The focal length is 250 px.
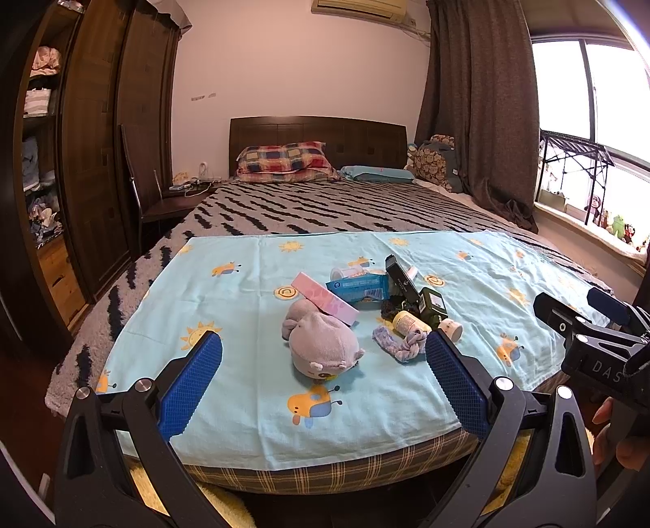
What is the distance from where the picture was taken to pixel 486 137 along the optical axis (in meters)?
1.204

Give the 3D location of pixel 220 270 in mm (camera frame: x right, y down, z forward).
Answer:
(-217, 18, 488)

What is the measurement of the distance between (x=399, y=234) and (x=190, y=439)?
0.687 meters

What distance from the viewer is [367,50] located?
156.4 cm

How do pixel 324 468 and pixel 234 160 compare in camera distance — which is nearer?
pixel 324 468

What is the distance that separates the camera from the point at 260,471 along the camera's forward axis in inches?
7.18

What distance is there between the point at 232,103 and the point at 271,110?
0.325 m

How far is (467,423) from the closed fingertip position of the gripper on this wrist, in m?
0.087

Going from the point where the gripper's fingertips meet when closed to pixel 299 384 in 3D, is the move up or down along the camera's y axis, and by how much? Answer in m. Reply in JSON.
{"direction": "down", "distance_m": 0.102}

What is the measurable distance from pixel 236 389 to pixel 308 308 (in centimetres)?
13.1

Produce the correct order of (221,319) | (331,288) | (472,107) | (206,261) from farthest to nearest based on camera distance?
(472,107)
(206,261)
(331,288)
(221,319)

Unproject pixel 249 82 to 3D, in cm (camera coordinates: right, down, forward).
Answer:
(-60.9, -143.9, 156.0)

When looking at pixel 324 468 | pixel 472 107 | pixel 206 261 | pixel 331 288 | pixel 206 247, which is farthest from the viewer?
pixel 472 107

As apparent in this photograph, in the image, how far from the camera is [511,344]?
285mm

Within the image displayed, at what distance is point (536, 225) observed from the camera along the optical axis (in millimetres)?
1060

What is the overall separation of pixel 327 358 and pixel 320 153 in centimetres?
164.3

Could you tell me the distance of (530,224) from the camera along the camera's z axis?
1.049 metres

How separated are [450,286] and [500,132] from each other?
51.88 inches

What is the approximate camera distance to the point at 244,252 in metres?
0.573

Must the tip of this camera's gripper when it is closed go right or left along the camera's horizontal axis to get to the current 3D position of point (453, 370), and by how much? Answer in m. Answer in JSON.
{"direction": "right", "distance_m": 0.049}

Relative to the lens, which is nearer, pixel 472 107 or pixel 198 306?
pixel 198 306

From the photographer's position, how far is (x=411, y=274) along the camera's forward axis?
468mm

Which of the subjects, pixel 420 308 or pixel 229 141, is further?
pixel 229 141

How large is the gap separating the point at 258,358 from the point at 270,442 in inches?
4.39

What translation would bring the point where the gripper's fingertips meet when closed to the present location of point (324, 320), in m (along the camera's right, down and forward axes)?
(0.000, 0.032, 0.149)

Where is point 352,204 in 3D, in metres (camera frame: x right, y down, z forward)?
(0.115, -0.247, 1.055)

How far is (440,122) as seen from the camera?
1763 mm
